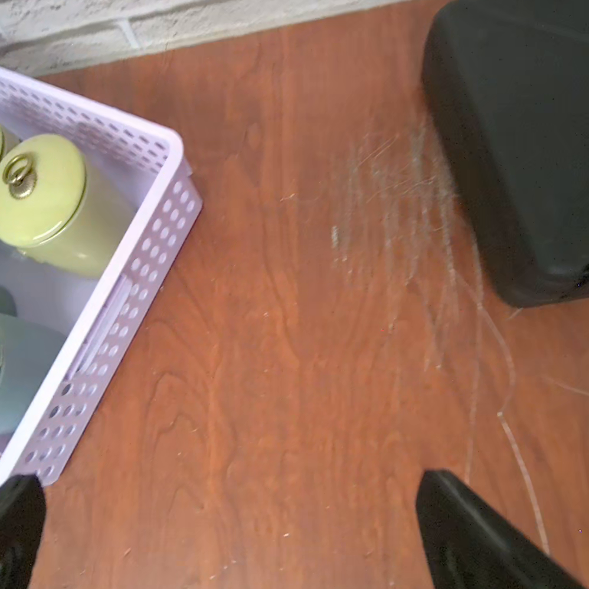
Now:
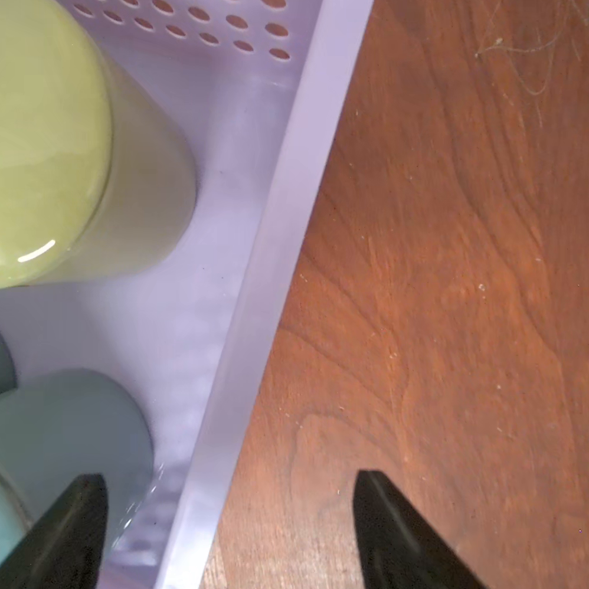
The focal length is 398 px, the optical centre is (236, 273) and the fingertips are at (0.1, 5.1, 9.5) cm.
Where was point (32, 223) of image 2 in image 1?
[43, 223]
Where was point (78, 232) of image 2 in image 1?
[60, 227]
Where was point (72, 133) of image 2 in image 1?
[67, 192]
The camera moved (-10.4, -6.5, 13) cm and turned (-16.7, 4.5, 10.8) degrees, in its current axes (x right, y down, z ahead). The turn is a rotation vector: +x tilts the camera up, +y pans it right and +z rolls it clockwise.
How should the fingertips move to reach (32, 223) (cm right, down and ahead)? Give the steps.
Match in image 1: (43, 223)
Lens distortion: small
Corrected for the turn = (43, 223) rotated by (16.7, -4.5, -10.8) degrees = (-31, 139)
Shift in y = 139 - 223 = -84 px
Pixels from centre = 139 - 273 = -134 px
Depth = (focal length * move down - pixels from centre * move ahead) / shift = (398 * (-6.5) - (-134) * 13) / (-84) = (-2587 - (-1742)) / (-84) = -845 / (-84) = 10.1 cm
Right of the camera = (x - centre x) * depth / focal length = (32 - 236) * 10.1 / 398 = -5.2 cm
Down from the camera = (y - centre y) * depth / focal length = (223 - 273) * 10.1 / 398 = -1.3 cm
From the fingertips = (right, down, depth) - fingertips = (-5.2, -1.3, 10.1) - (0.1, 5.1, 9.5) = (-5.3, -6.4, 0.6) cm
Between the fingers? no
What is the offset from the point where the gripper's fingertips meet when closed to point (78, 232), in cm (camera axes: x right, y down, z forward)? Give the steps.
Match in image 1: (60, 227)
Lens distortion: small
Corrected for the turn = (60, 227) rotated by (16.7, -4.5, -10.8) degrees = (-11, 140)
Shift in y = 140 - 232 = -92 px
Pixels from centre = 140 - 273 = -133 px
Depth = (focal length * move down - pixels from centre * move ahead) / shift = (398 * (-6.5) - (-133) * 13) / (-92) = (-2587 - (-1729)) / (-92) = -858 / (-92) = 9.3 cm
Right of the camera = (x - centre x) * depth / focal length = (78 - 236) * 9.3 / 398 = -3.7 cm
Down from the camera = (y - centre y) * depth / focal length = (232 - 273) * 9.3 / 398 = -1.0 cm
From the fingertips = (right, down, depth) - fingertips = (-3.7, -1.0, 9.3) - (0.1, 5.1, 9.5) = (-3.8, -6.1, -0.2) cm
Between the fingers? no
